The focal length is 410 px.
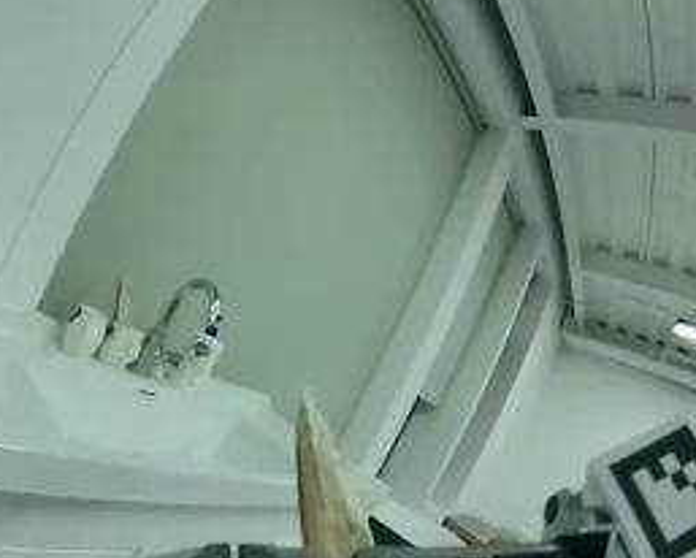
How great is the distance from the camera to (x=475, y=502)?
3633mm

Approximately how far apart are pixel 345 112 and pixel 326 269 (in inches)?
22.23

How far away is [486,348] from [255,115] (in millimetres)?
2242

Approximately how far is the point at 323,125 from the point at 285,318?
0.668m

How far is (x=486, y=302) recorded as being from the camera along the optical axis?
292.1 centimetres

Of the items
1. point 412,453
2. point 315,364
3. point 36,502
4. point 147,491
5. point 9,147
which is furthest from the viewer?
point 412,453

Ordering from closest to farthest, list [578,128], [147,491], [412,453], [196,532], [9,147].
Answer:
[147,491], [196,532], [9,147], [578,128], [412,453]

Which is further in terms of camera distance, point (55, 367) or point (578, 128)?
point (578, 128)

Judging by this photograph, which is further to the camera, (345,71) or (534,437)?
(534,437)

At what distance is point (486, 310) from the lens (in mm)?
2906

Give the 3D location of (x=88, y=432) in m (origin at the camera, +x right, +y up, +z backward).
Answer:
(-0.497, -0.292, -0.646)

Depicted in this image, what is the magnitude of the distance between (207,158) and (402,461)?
2.358m

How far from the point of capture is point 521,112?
2307mm

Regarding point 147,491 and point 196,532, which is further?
point 196,532

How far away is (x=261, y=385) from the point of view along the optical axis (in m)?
1.390

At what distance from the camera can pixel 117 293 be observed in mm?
747

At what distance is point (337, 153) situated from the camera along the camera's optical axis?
1.454 metres

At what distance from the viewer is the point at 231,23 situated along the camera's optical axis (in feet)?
3.369

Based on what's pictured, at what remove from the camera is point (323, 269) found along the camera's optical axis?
4.988 ft

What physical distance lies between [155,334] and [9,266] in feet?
1.107

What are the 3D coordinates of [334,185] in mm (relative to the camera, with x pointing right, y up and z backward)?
(-42, 332, -1475)

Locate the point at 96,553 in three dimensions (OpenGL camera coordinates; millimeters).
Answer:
(-288, -328, -353)

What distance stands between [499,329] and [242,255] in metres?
2.149
